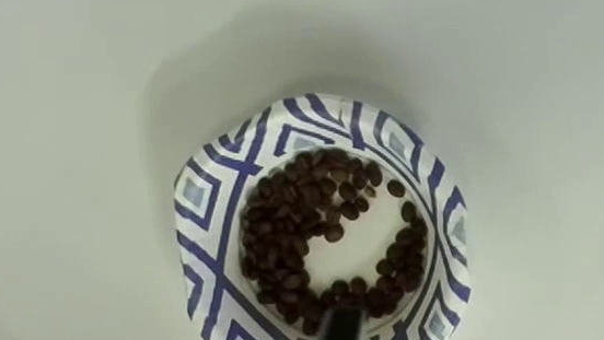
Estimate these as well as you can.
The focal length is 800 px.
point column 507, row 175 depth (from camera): 15.4 inches
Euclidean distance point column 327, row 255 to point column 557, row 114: 5.4 inches
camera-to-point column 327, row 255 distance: 16.5 inches
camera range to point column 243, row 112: 16.7 inches
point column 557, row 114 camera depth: 15.0 inches
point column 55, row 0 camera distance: 17.4 inches
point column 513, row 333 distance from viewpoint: 15.7 inches
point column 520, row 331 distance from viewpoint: 15.6 inches
